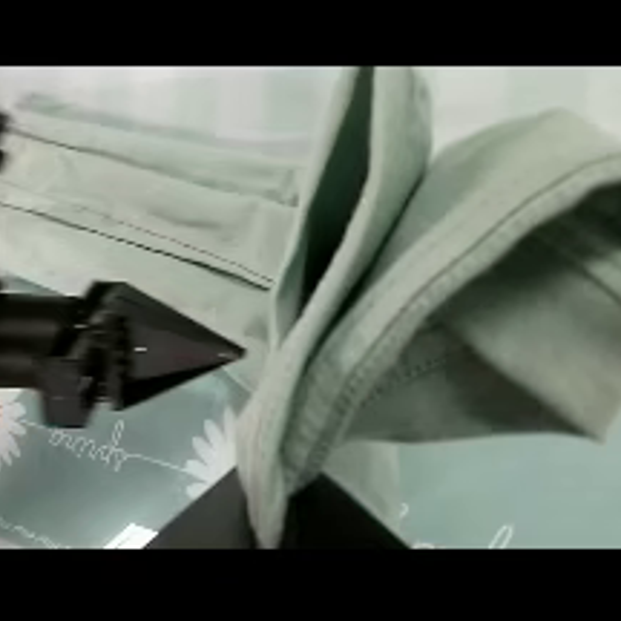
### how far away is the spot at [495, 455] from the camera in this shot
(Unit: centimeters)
40.1 centimeters

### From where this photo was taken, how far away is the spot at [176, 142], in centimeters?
49.7 centimeters

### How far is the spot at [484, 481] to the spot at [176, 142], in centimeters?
32.3 centimeters

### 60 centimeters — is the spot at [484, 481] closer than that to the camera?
yep

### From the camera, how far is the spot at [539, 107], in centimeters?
37.4 centimeters

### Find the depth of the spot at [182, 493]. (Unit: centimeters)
53.9 centimeters

